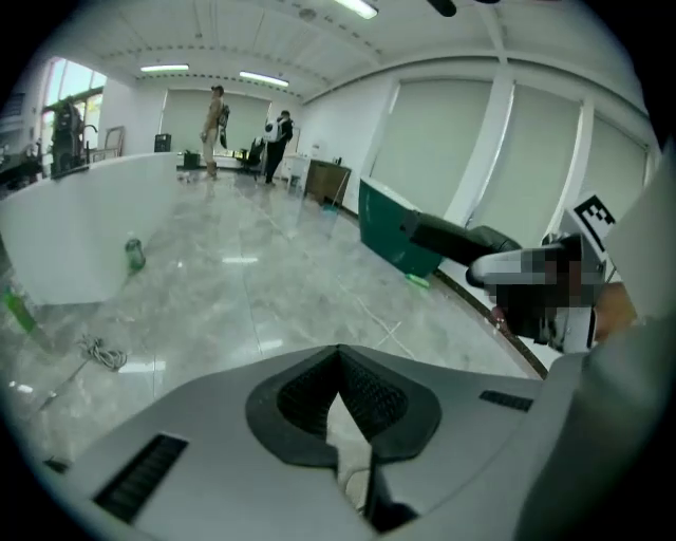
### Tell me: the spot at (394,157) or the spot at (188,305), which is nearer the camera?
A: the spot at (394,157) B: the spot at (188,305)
B

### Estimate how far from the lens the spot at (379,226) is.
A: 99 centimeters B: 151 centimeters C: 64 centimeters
B

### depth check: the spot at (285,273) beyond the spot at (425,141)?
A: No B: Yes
A

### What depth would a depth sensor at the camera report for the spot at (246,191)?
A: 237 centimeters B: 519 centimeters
A

